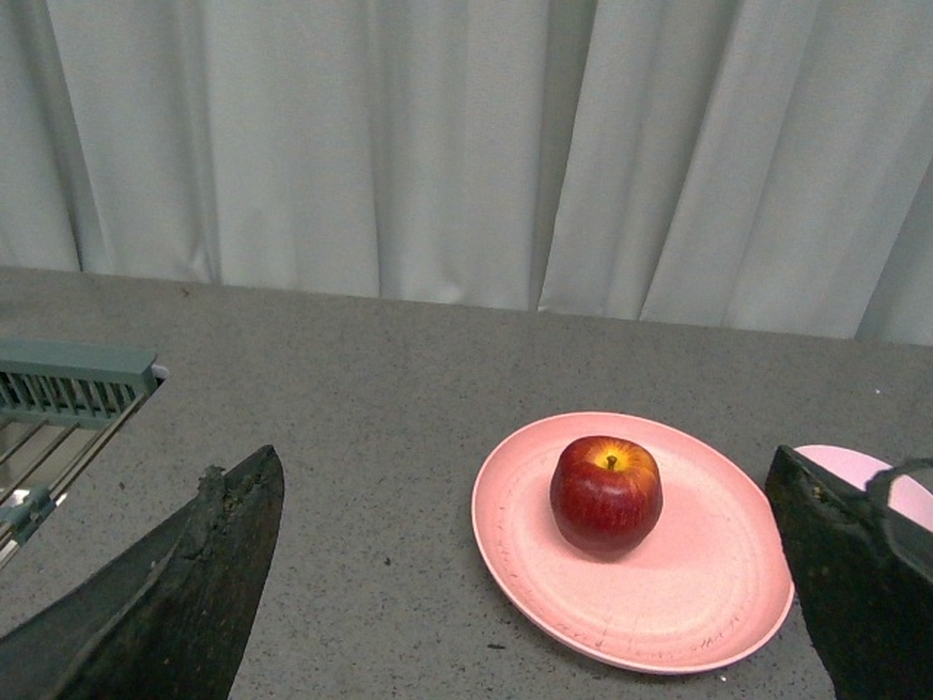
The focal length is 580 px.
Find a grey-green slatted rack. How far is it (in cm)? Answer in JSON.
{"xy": [69, 394], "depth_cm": 62.4}
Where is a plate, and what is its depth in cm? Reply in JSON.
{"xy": [701, 594], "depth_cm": 39.6}
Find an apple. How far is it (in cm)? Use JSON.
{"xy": [607, 499], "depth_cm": 37.6}
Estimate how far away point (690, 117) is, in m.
0.600
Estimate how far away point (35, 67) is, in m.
0.648
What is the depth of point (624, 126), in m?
0.596
